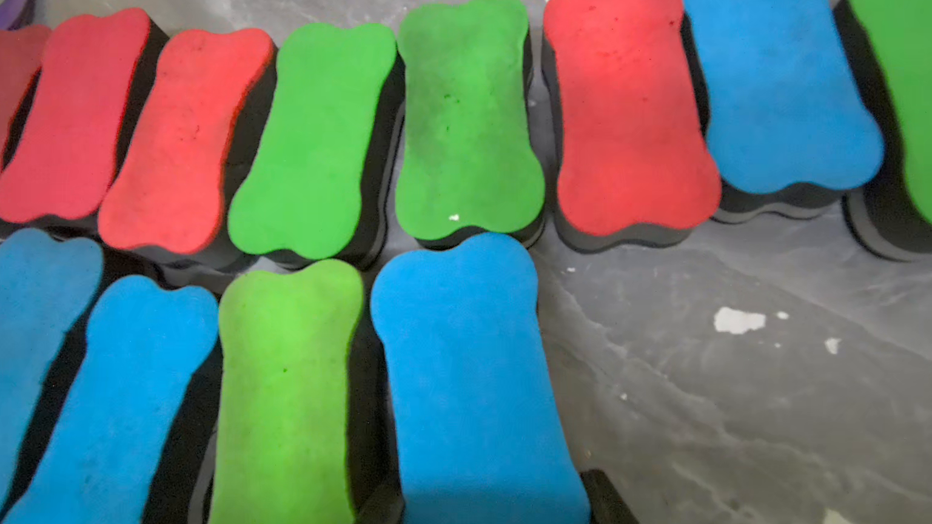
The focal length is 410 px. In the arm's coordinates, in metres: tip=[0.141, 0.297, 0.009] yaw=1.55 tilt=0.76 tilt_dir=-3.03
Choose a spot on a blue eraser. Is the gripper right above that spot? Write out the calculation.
Blue eraser: at (474, 384)
Going straight down, the gripper lands at: (491, 492)
Gap right in the image ≈ -0.001 m
Gap up in the image ≈ 0.022 m
Image right, in the arm's axes = (cos(yaw), sin(yaw)) = (cos(1.55), sin(1.55)) = (0.021, 1.000)
Image up, in the arm's axes = (-sin(yaw), cos(yaw)) = (-1.000, 0.021)
Move = gap right × image right + gap up × image up = -0.001 × (0.021, 1.000) + 0.022 × (-1.000, 0.021) = (-0.022, -0.001) m
New position = tip + move = (0.141, 0.297) + (-0.022, -0.001) = (0.119, 0.296) m
Length of the move = √((-0.022)² + (-0.001)²) = 0.022 m
Lined up (within 0.02 m)? 0.022 ≥ 0.02, so no
